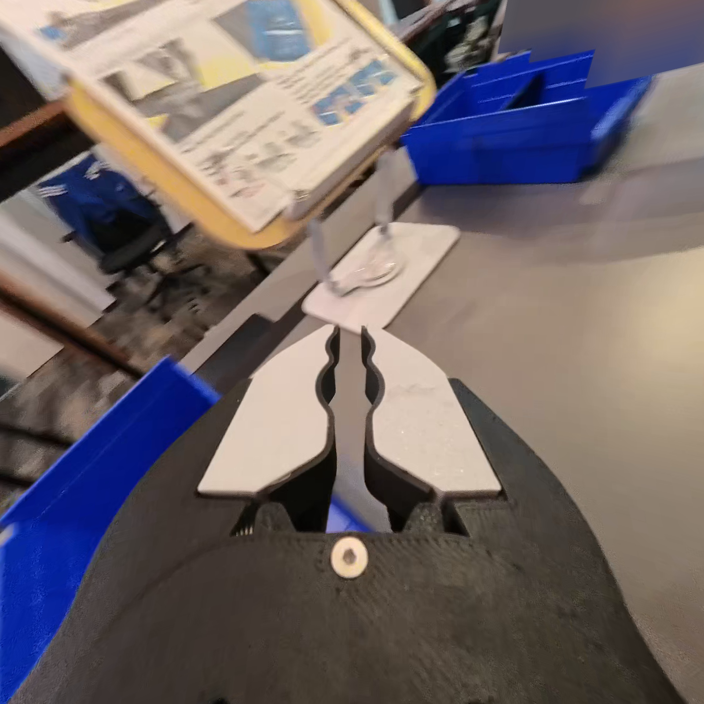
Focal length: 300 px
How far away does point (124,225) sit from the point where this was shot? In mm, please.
I'd say 2379 mm.
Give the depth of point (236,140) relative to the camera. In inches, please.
That's 11.2 in.
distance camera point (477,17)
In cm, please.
I'd estimate 239.4 cm.
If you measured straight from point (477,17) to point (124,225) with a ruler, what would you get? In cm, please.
Just about 332.0 cm.
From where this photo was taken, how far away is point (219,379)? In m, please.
The depth is 0.450 m.
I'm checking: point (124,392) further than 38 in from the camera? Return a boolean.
True
